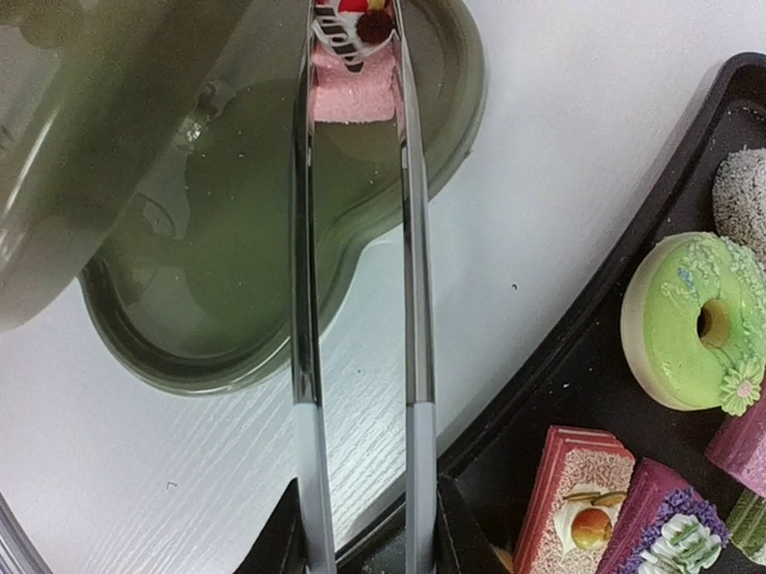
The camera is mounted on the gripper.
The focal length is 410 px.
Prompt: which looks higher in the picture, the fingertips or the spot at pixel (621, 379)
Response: the spot at pixel (621, 379)

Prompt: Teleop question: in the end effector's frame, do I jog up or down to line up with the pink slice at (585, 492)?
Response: down

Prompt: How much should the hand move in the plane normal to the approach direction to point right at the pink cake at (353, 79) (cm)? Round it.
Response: 1 centimetre left and 9 centimetres up

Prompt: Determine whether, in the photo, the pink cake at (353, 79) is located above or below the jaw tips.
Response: above

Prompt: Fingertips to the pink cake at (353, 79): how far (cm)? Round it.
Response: 12 centimetres

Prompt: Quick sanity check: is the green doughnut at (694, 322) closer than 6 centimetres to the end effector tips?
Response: no

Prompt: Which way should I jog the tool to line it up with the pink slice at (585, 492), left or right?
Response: right

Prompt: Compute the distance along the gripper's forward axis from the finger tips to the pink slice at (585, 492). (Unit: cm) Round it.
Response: 1 centimetre

